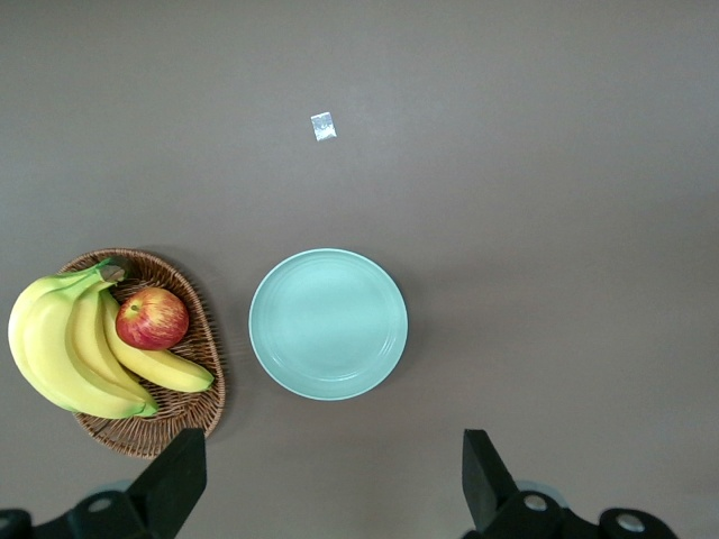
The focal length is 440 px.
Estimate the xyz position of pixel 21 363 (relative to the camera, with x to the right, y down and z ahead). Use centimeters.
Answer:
(-36.0, 9.4, 45.6)

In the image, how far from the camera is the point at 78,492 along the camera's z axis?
613mm

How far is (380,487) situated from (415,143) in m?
0.473

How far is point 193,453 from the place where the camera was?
0.460 feet

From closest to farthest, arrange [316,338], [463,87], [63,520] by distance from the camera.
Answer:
[63,520] < [463,87] < [316,338]

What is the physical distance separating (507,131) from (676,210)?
240mm

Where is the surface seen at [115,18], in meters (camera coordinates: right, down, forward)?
(-0.286, -0.295, 0.498)

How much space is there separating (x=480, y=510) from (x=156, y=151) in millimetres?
537

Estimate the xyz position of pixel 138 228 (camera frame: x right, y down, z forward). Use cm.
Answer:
(-28.1, -5.8, 54.3)

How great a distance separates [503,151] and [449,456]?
0.416 m

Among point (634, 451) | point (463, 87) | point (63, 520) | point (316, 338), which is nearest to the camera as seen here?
point (63, 520)

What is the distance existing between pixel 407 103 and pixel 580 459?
53.7 cm

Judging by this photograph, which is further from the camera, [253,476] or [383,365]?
[253,476]

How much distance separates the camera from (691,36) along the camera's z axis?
0.504 meters

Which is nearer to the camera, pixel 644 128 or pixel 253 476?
pixel 644 128

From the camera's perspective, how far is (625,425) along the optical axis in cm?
59.8

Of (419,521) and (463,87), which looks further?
(419,521)

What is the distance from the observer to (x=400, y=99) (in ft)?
1.692

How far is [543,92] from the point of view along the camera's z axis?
515 mm

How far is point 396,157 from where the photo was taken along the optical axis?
1.736ft

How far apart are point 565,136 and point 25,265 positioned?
0.696 meters

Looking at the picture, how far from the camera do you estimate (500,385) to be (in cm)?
58.7

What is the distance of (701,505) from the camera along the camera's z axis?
24.40 inches
